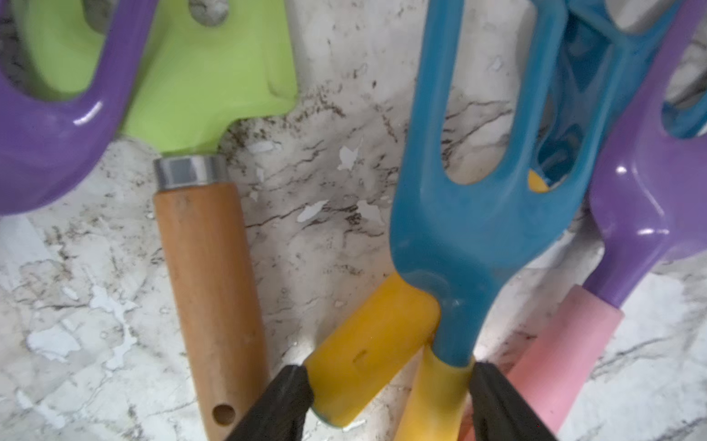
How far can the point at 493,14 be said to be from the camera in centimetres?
9.5

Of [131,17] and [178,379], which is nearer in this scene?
[131,17]

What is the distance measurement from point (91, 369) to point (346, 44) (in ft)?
0.466

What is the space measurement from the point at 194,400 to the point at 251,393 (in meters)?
0.042

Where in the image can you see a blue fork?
(461, 225)

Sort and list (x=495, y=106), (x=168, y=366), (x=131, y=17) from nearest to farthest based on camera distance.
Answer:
(x=131, y=17) → (x=495, y=106) → (x=168, y=366)

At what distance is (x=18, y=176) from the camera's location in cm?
8.8

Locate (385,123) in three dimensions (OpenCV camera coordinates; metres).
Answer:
(0.012, -0.031, 0.103)

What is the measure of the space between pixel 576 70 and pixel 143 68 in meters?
0.128

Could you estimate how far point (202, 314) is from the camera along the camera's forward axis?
0.095 metres

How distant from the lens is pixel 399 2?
95mm

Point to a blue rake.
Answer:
(570, 60)

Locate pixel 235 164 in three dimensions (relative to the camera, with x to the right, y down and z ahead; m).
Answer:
(-0.039, -0.018, 0.107)

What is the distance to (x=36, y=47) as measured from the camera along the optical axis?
8.4cm

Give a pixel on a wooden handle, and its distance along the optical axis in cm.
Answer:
(206, 262), 9.3 cm

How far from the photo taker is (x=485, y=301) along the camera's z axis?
90 mm

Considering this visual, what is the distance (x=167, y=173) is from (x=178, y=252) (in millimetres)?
21

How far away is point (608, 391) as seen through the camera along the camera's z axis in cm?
12.7

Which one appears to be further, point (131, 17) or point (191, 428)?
point (191, 428)

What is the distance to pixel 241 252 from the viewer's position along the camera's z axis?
9.7 cm
